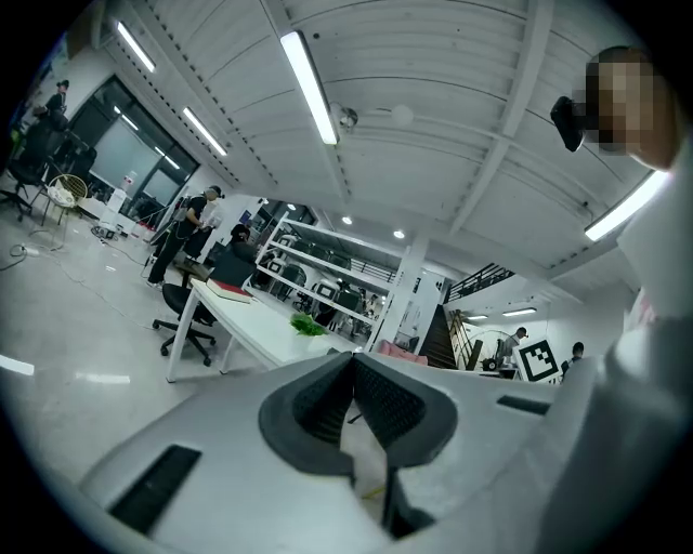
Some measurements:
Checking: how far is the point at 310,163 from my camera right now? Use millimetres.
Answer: 2360 millimetres
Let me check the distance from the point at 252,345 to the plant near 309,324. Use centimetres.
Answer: 24 centimetres
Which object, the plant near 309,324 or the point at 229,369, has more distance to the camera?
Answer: the point at 229,369
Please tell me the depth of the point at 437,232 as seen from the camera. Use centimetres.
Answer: 233 centimetres
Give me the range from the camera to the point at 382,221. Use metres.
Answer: 2.63 metres
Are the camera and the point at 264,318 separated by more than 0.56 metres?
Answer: yes
